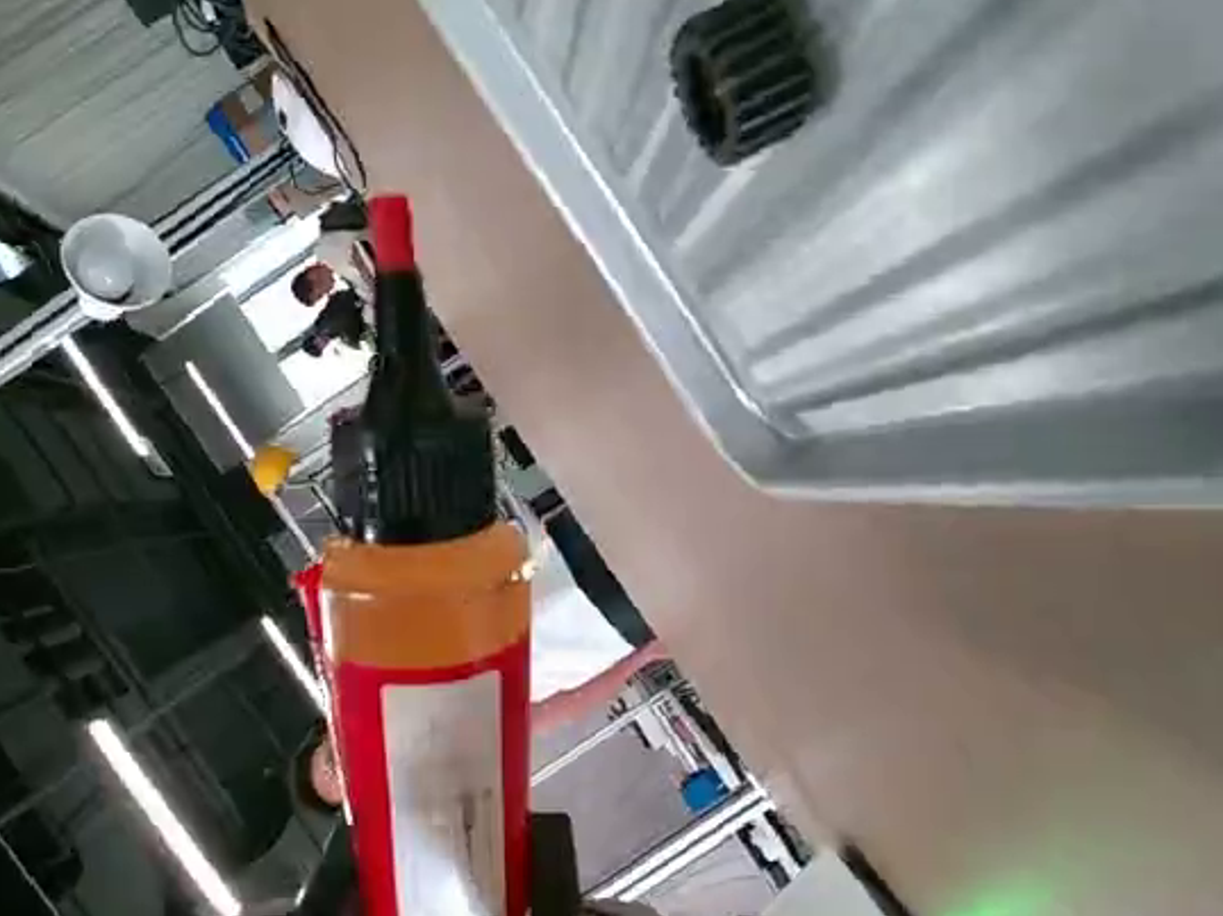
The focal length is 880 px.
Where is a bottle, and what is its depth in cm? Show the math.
Location: (421, 580)
Endpoints: (322, 630), (529, 628)
Size in pixels = √((529 − 322)² + (630 − 628)²) = 207 px
Physical size ≈ 2.8 cm
Distance = focal length × physical size / size in pixels = 880 × 2.8 / 207 = 11.9 cm
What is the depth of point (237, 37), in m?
0.99
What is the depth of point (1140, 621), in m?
0.14
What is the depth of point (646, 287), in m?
0.24
